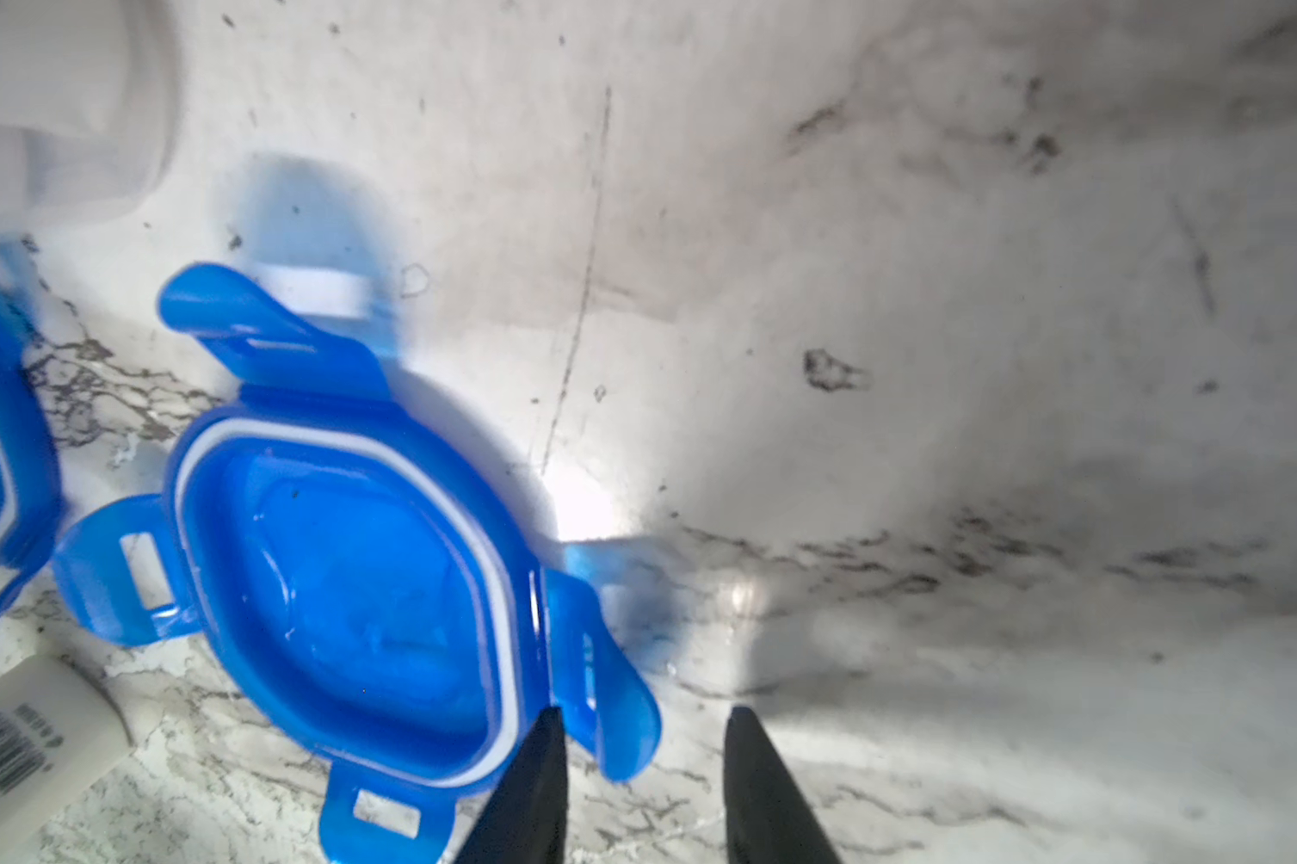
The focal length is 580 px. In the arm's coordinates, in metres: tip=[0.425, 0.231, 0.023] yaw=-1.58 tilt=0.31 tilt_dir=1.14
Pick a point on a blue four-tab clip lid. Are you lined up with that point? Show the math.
Blue four-tab clip lid: pixel (345, 585)
Where the gripper would land: (665, 703)
Offset right in the image ~ -0.063 m
Offset up in the image ~ 0.012 m
Image right, in the arm's axes = (cos(yaw), sin(yaw)) = (cos(-1.58), sin(-1.58)) = (-0.009, -1.000)
Image up, in the arm's axes = (-sin(yaw), cos(yaw)) = (1.000, -0.009)
Move = offset right * image right + offset up * image up = -0.063 * (-0.009, -1.000) + 0.012 * (1.000, -0.009) = (0.013, 0.063) m
New position = tip + move = (0.425, 0.231) + (0.013, 0.063) = (0.438, 0.294) m
Length of the move = sqrt(0.013**2 + 0.063**2) = 0.064 m
Lined up (within 0.02 m)? 0.064 >= 0.02, so no
